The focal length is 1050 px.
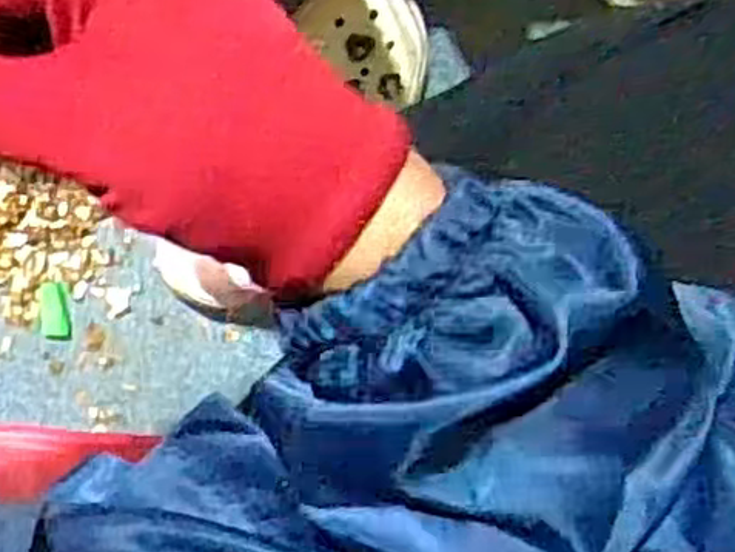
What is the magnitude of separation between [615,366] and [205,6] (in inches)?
5.22

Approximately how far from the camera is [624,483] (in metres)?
0.271

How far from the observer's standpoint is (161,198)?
23.1cm

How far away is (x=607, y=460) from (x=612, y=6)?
2.046ft

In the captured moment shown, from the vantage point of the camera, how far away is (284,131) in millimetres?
232

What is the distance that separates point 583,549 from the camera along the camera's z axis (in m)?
0.272

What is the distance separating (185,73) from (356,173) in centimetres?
4.4

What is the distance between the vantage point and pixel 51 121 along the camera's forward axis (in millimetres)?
229

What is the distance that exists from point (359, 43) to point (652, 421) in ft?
1.609

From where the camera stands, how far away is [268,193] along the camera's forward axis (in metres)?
0.234

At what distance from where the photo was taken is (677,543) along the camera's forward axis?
0.912 ft

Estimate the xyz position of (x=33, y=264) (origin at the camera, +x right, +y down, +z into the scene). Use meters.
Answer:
(-0.244, -0.008, 0.740)

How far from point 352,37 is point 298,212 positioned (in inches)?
19.81

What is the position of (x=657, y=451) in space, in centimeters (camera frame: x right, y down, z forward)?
(7.0, 4.3, 27.4)

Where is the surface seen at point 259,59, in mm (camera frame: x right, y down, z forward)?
(-24, -49, 232)

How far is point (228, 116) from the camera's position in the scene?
230mm

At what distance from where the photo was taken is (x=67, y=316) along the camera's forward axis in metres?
0.758
